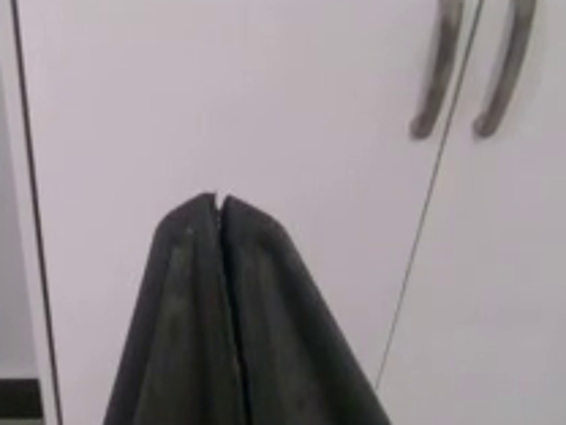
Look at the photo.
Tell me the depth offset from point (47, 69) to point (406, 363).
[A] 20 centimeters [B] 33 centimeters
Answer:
[A]
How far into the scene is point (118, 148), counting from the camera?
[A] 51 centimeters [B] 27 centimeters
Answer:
[A]
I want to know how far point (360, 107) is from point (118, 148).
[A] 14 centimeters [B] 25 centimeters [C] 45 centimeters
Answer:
[A]
